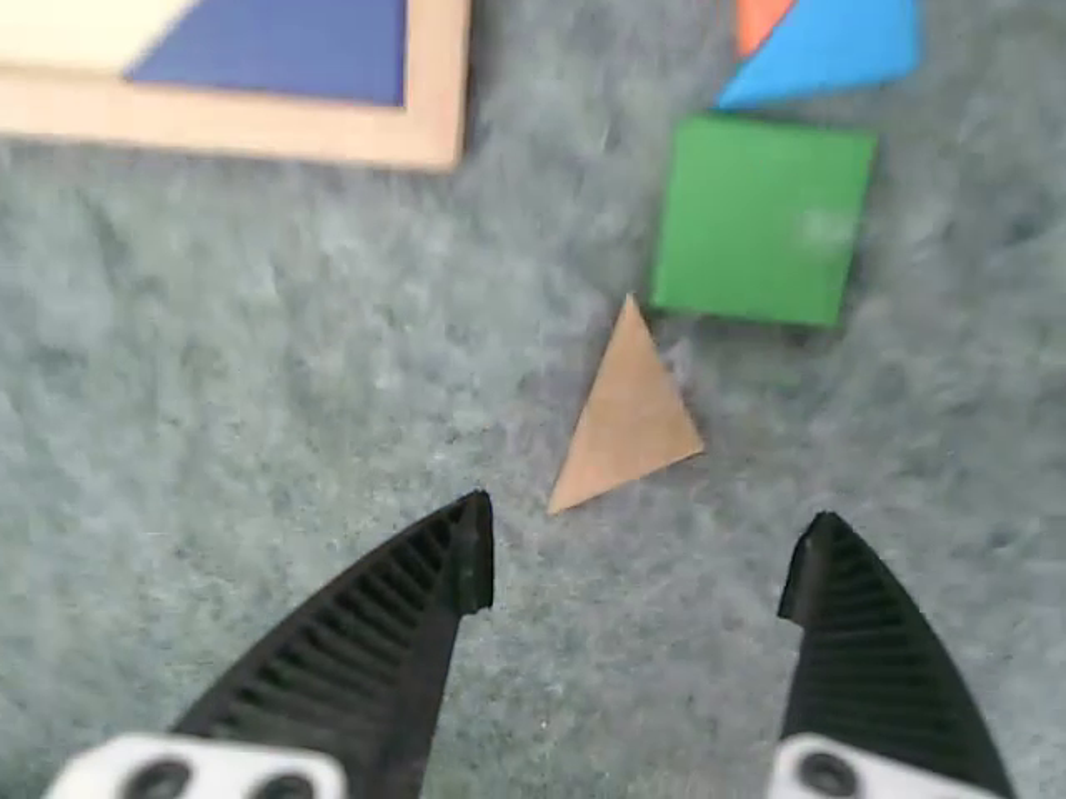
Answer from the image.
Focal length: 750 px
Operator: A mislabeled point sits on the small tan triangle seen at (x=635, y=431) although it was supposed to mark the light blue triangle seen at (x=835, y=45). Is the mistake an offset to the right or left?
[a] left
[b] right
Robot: a
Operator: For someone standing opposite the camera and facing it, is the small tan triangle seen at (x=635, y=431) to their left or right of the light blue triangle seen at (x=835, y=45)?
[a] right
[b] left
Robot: a
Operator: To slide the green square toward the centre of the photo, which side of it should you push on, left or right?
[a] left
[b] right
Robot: b
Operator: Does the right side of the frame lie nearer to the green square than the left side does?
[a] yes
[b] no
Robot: a
